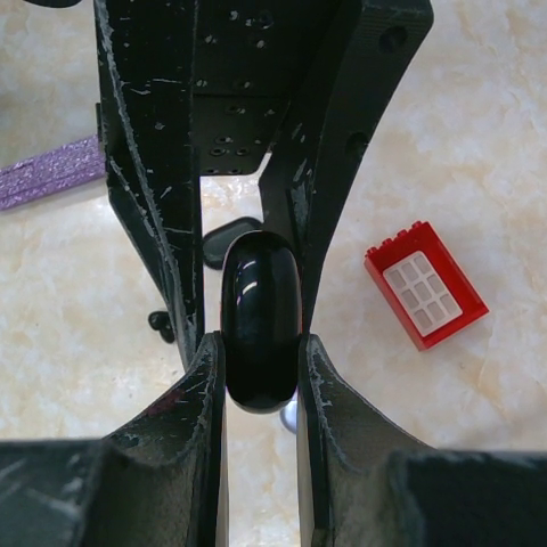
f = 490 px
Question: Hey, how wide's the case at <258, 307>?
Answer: 22 mm

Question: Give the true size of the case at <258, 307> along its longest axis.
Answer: 51 mm

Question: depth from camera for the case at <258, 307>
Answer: 132 mm

